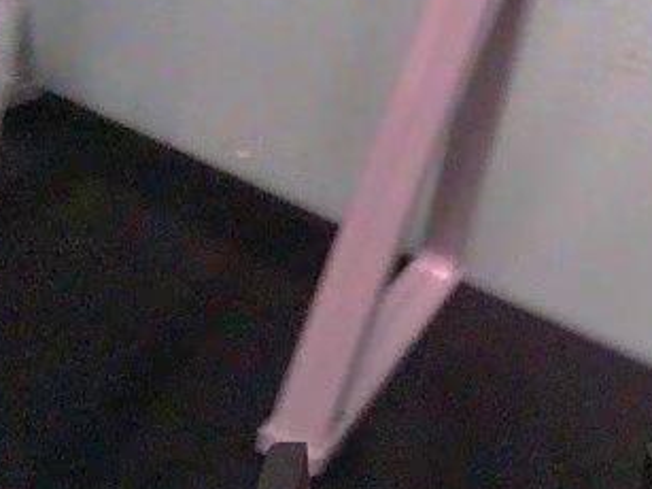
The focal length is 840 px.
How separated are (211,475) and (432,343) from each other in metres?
0.13

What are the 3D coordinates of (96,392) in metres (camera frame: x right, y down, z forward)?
(-0.087, 0.056, 0.338)

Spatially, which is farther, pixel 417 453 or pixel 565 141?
pixel 565 141

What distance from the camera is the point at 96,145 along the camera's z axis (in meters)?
0.50

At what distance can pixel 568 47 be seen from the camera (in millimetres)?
387

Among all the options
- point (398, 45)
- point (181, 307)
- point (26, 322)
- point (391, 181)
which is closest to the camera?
point (391, 181)

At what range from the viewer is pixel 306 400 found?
0.32m

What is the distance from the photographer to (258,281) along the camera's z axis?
418mm

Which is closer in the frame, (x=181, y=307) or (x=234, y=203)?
(x=181, y=307)

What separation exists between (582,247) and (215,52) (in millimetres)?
231

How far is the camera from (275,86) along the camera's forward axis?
0.47m

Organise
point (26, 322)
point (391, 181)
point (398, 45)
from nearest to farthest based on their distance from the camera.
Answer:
point (391, 181)
point (26, 322)
point (398, 45)

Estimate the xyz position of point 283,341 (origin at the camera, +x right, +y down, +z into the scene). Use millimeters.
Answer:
(-18, 43, 383)

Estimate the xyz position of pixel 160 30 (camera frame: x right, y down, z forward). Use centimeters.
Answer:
(-9.4, -12.3, 49.1)

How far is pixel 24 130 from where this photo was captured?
0.49 m

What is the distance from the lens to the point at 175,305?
1.283 feet

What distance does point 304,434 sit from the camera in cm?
31.8

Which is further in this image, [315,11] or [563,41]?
[315,11]

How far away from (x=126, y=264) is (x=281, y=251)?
0.08 m

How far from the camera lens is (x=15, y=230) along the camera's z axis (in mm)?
414

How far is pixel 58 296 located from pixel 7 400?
0.06 meters

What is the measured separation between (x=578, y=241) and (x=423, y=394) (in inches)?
4.78

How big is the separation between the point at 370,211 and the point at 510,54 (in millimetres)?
103
